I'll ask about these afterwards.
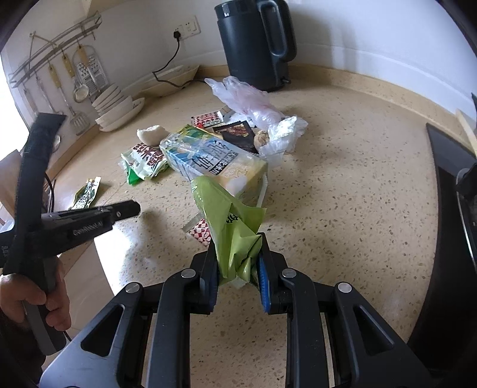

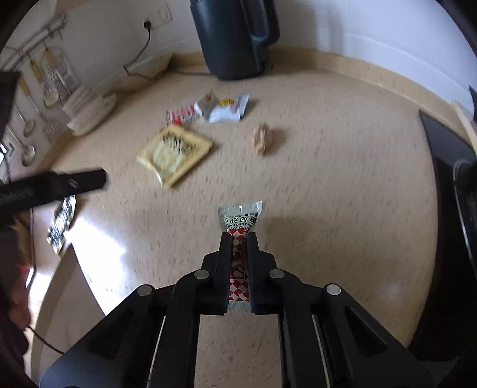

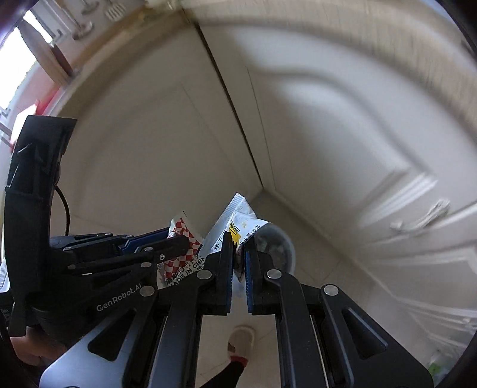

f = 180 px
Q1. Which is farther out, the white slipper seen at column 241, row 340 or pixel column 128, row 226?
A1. the white slipper seen at column 241, row 340

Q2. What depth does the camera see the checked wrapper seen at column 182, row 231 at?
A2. 5.7 in

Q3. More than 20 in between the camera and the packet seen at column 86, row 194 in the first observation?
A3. no

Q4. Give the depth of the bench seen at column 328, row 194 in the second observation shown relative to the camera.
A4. 6.3 in

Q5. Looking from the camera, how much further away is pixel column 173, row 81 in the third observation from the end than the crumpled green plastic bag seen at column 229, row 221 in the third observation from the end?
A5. 16.8 in

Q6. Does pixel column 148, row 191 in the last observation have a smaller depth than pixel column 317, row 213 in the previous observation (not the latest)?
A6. no

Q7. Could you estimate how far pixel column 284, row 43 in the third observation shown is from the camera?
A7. 5.1 in

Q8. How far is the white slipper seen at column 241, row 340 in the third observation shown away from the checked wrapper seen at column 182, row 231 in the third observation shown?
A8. 29.0 in

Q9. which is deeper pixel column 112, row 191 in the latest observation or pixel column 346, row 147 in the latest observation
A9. pixel column 112, row 191 in the latest observation

